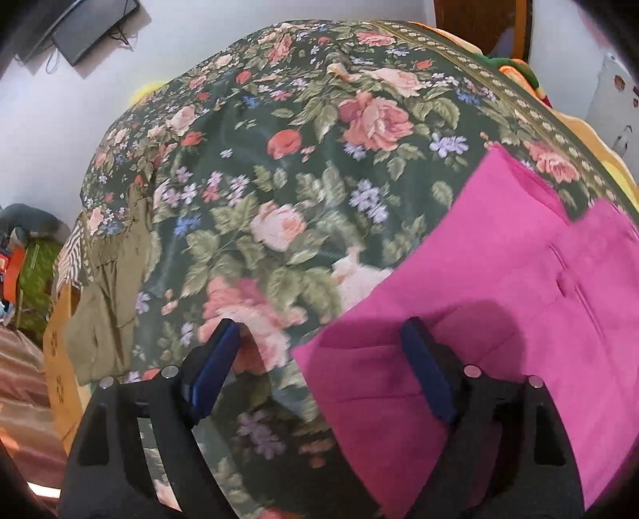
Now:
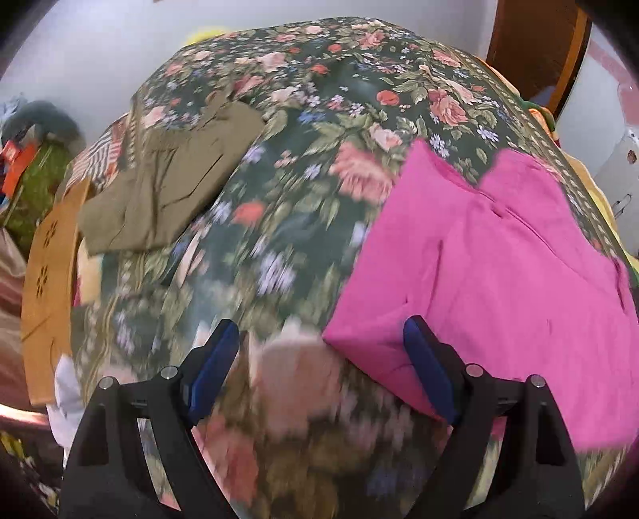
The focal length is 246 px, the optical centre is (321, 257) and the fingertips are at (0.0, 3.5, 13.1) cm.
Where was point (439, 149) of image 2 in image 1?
[369, 208]
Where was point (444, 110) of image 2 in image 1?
[372, 127]
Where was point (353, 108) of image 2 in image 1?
[233, 188]
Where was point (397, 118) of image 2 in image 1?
[297, 178]
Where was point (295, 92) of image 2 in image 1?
[164, 193]
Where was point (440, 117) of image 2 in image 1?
[367, 143]
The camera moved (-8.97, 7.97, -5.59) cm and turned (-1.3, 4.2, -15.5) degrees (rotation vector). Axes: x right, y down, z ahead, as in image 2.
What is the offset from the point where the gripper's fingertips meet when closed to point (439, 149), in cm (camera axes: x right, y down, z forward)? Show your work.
In image 1: (369, 208)
Lens distortion: too large to triangulate
Estimated depth ≈ 20.1 cm
Right of the camera ≈ 11.4 cm
Down from the camera ≈ -10.4 cm
From the fingertips = (right, down, depth) - fingertips = (11.4, -10.4, 20.1) - (0.0, 3.5, 13.1) = (11.4, -13.9, 7.0) cm
Would closing now pinch that exact spot? no
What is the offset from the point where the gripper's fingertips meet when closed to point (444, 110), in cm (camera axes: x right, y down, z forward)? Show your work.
In image 1: (372, 127)
Lens distortion: too large to triangulate
Estimated depth ≈ 21.5 cm
Right of the camera ≈ 13.8 cm
Down from the camera ≈ -16.4 cm
From the fingertips = (right, down, depth) - fingertips = (13.8, -16.4, 21.5) - (0.0, 3.5, 13.1) = (13.8, -19.9, 8.4) cm
Would closing now pinch that exact spot? no
